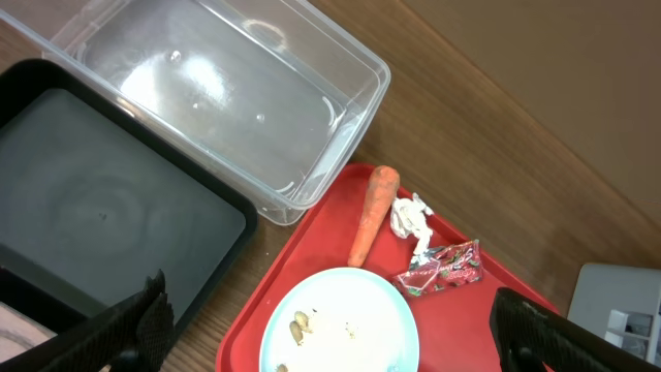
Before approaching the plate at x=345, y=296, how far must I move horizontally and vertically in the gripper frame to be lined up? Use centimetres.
Aligning the claw with the plate at x=345, y=296 in the gripper's frame takes 1.6 centimetres to the right and 21.0 centimetres down.
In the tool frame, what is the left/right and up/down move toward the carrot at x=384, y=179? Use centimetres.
Move 6.2 centimetres to the right and 9.2 centimetres down.
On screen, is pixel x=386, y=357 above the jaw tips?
No.
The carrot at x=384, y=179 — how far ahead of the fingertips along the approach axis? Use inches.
11.3 inches from the fingertips.
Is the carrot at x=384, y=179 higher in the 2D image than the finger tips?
Yes.
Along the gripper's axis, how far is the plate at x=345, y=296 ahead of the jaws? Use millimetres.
About 221 millimetres.
